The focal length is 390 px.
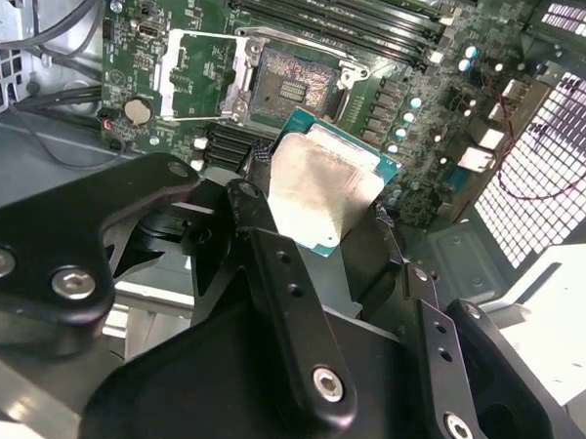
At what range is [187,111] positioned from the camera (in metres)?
0.307

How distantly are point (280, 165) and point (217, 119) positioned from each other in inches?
7.51

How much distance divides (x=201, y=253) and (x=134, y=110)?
0.782 feet

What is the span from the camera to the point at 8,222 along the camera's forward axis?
0.063m

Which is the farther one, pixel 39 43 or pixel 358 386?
pixel 39 43

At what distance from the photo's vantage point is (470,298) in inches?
10.07

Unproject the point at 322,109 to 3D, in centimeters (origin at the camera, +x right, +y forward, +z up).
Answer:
(2.3, 30.2, 8.6)

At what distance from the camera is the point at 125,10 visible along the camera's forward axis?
265mm

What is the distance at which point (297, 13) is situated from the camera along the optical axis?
26.3 cm

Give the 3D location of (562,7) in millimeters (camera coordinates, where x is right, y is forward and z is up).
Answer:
(165, 235, 130)

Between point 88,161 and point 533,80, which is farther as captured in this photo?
point 88,161

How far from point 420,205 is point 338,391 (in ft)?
1.045

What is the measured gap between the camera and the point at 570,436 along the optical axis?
0.264 ft

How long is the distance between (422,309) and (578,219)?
176 mm

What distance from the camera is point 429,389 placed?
7.2 centimetres

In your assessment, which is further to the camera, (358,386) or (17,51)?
(17,51)

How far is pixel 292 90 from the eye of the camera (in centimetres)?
29.3

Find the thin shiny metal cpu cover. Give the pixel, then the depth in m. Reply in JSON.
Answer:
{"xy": [204, 76], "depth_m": 0.291}
